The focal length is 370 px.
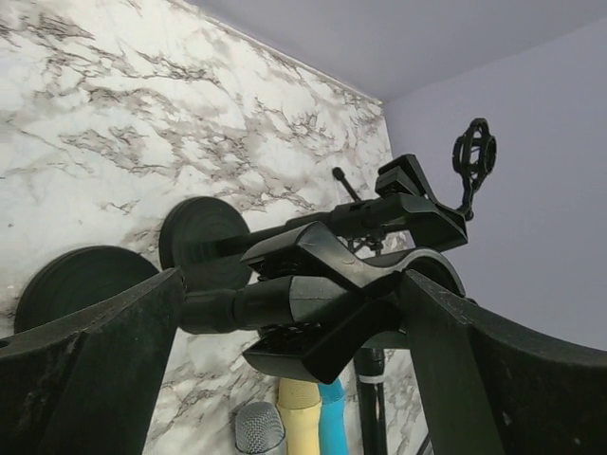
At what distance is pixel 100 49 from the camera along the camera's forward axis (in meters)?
0.32

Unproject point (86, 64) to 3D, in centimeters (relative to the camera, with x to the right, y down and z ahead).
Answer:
(-18.1, -13.8, 30.4)

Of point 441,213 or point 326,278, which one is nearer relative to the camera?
point 326,278

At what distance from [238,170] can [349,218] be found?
0.20 meters

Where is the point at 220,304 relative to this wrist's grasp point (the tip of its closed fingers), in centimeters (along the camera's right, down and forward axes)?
(-3.7, 1.8, 4.0)

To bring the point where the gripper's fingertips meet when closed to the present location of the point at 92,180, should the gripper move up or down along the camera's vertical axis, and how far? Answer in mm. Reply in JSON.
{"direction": "up", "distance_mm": 59}

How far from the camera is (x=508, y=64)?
74.4 cm

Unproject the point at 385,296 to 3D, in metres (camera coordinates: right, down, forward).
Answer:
(0.030, 0.024, 0.142)

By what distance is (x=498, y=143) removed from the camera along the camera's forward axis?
76.7cm

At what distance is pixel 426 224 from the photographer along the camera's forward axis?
0.827 ft

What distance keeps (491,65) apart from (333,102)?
37.0cm

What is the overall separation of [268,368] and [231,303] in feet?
0.20

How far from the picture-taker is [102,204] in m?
0.29

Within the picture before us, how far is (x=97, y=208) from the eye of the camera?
291 mm

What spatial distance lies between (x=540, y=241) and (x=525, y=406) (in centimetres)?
80.4

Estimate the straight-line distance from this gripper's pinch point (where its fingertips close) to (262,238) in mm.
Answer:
178

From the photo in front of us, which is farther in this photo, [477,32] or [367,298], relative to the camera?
[477,32]

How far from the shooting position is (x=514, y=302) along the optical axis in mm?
775

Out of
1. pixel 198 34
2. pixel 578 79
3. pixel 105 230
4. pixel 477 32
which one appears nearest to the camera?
pixel 105 230

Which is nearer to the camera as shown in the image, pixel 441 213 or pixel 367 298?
pixel 367 298

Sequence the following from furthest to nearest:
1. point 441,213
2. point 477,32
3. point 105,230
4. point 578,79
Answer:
1. point 578,79
2. point 477,32
3. point 105,230
4. point 441,213

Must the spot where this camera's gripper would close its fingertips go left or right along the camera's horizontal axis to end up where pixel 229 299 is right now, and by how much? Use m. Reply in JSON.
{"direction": "left", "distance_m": 0.032}

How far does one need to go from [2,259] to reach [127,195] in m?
0.10

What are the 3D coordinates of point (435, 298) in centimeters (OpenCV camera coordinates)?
(3.8, 1.9, 10.9)

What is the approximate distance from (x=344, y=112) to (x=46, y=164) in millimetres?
529

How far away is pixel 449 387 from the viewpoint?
0.319ft

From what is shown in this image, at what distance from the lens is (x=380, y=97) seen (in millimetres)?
849
